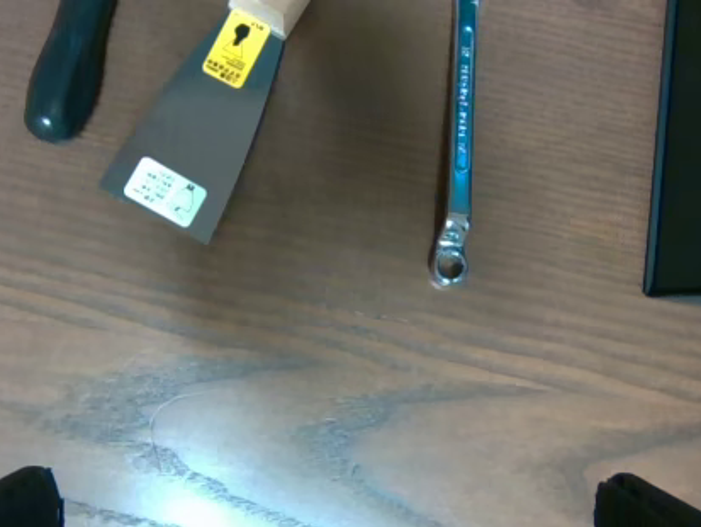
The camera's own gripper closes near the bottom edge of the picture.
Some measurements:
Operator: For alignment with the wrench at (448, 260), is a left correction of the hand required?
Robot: No
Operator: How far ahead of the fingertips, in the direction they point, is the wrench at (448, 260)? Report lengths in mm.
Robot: 156 millimetres
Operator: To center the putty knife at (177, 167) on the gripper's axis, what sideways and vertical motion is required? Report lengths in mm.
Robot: Left 63 millimetres, up 24 millimetres
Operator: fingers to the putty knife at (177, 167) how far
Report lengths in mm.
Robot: 172 millimetres
